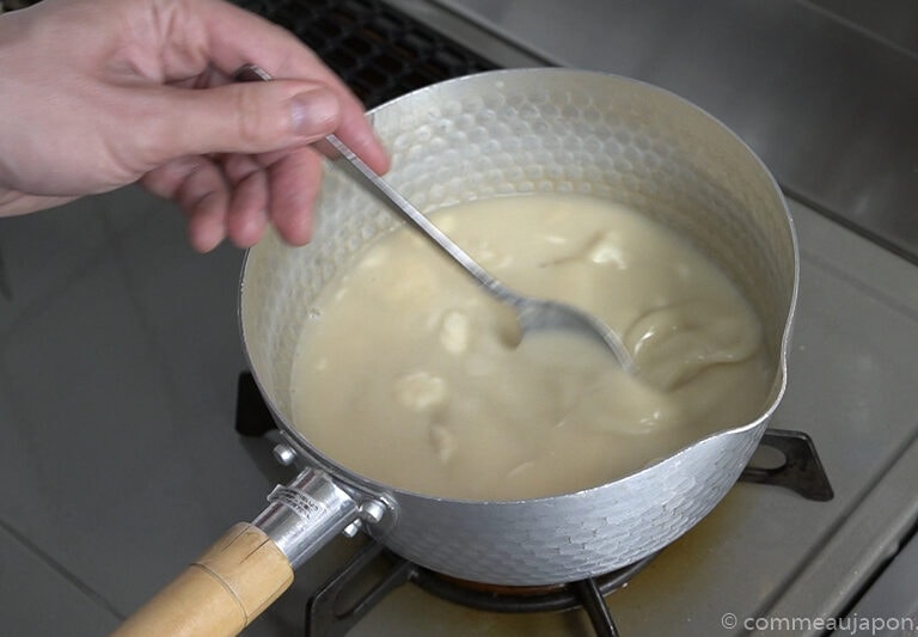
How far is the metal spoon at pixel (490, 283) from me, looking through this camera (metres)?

Roughly 0.57 m

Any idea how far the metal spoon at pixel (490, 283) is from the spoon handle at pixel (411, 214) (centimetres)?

Roughly 4 cm

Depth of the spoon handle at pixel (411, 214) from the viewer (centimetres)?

Roughly 56 cm

